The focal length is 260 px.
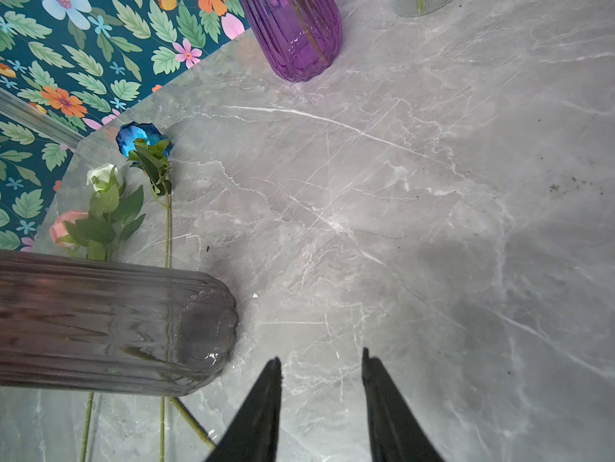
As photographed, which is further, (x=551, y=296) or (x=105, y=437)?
(x=105, y=437)

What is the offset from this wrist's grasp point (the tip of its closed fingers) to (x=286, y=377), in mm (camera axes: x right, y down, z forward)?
(-21, 65, 122)

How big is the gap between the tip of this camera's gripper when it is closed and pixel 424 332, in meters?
0.12

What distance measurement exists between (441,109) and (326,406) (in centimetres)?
25.3

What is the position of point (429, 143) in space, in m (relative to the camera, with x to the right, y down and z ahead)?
(0.109, -0.073, 0.224)

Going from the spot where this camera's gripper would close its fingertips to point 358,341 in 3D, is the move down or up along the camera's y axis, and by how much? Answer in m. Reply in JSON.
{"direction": "down", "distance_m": 0.031}

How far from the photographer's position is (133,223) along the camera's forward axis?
1.424ft

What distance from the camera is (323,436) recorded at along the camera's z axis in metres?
0.19

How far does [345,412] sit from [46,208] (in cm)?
90.4

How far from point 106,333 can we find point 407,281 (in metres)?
0.22

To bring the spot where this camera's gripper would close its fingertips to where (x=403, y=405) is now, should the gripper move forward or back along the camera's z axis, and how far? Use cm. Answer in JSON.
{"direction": "back", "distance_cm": 2.4}

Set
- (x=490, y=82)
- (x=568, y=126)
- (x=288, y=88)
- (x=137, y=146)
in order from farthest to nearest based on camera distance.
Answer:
(x=137, y=146), (x=288, y=88), (x=490, y=82), (x=568, y=126)

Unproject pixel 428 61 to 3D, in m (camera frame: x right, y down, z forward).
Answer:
(0.124, -0.163, 0.255)

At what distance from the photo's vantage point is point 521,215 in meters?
0.17

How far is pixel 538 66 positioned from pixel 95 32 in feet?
2.46

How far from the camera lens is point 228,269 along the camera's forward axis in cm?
29.3

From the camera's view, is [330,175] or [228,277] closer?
[330,175]

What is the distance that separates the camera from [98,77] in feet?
2.04

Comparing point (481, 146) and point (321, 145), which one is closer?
point (481, 146)

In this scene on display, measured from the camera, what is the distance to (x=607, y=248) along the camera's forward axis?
0.14 meters

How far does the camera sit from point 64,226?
0.46m

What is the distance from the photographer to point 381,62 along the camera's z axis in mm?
287

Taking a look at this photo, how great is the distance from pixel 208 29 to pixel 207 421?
62.0 centimetres

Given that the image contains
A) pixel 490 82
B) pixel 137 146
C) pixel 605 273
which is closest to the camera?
pixel 605 273

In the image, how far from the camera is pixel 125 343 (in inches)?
7.71

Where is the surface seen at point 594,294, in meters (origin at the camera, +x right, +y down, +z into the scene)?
(0.165, 0.034, 0.142)

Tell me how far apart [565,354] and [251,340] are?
0.735 ft
